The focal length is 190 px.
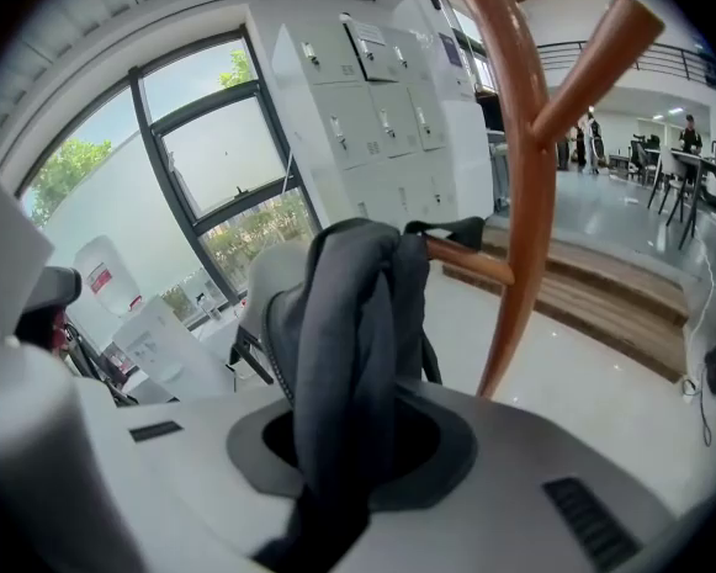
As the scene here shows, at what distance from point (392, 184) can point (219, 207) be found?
1219 mm

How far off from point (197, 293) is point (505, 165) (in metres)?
3.155

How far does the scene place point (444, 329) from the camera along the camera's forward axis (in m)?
1.101

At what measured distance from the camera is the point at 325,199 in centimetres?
110.6

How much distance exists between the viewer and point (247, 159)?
42.68 inches

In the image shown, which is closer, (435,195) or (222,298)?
(435,195)

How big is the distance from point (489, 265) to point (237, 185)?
158.5cm

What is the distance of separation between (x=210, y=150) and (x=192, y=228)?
57.3 cm

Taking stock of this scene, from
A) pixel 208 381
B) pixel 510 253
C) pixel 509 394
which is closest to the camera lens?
pixel 510 253

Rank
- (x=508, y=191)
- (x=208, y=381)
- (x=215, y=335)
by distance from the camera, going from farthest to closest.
1. (x=508, y=191)
2. (x=215, y=335)
3. (x=208, y=381)

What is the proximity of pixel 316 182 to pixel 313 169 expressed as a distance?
96 mm

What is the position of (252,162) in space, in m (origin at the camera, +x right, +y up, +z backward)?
(-0.789, 0.917, -1.108)

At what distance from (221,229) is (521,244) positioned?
5.404ft

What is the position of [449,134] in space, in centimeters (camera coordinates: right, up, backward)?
(63.1, 105.0, -98.6)

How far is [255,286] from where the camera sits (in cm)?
73.6

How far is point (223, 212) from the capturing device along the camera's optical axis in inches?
45.25

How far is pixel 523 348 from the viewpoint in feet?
2.551

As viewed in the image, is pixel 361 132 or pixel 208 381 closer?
pixel 361 132

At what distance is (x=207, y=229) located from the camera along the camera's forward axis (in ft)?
3.711

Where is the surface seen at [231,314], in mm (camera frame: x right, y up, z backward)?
(-979, -223, -1270)

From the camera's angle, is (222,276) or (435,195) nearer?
(435,195)

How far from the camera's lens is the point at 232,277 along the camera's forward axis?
4.491 ft

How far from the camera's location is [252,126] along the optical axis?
99.2 centimetres
